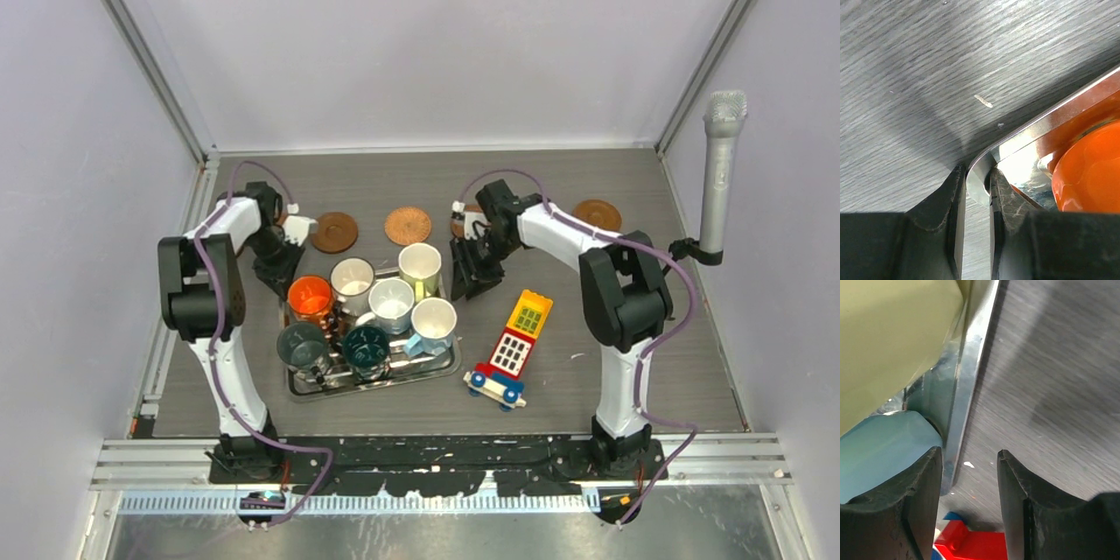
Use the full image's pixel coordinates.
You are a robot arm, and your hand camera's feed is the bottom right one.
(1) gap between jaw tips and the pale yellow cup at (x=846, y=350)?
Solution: ~88 millimetres
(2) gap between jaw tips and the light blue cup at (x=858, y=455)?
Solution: ~84 millimetres
